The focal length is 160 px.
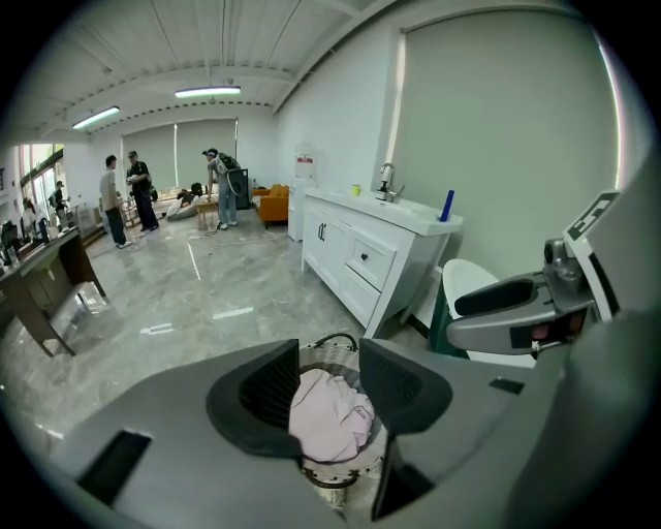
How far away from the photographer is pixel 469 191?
2.380 ft

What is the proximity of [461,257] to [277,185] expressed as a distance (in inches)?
145.85

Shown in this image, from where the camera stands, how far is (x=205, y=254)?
5.345 feet

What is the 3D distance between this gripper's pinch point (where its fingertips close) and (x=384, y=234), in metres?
0.596

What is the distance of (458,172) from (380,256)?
0.825m

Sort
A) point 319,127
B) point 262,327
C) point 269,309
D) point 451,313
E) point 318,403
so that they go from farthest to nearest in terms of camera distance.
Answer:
point 319,127, point 269,309, point 262,327, point 318,403, point 451,313

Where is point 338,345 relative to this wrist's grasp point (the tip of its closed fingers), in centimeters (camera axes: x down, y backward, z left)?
(22.0, -38.0, -1.9)

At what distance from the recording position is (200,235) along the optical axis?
2124mm

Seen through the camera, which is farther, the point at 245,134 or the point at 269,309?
the point at 245,134

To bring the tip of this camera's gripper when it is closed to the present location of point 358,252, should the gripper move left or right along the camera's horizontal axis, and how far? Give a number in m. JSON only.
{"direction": "right", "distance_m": 0.139}

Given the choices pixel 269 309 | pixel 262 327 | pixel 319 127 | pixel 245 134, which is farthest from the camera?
pixel 245 134

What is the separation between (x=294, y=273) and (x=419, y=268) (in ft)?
3.729

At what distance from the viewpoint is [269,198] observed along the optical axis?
231.4 cm

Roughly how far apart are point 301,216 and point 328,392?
2.004m

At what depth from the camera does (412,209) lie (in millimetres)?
913

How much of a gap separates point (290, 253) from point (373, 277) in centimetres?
134.9

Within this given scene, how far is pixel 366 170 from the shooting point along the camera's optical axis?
1236 millimetres

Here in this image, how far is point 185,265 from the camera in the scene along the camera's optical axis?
1.400 meters

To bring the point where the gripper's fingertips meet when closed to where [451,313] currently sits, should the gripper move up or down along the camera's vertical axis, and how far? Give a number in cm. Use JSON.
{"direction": "down", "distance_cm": 6.0}

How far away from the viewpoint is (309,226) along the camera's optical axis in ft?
4.104

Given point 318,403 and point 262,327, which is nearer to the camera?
point 318,403

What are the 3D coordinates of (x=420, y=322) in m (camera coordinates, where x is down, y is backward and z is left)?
(0.448, -1.059, -0.694)

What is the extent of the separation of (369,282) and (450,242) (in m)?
0.678

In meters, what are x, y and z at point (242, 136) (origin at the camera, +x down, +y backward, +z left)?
(-3.456, -3.176, 2.379)

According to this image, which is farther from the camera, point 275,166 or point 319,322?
point 275,166

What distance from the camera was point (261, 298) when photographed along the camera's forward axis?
1.186m

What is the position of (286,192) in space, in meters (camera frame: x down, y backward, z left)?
(-1.384, -2.784, 0.840)
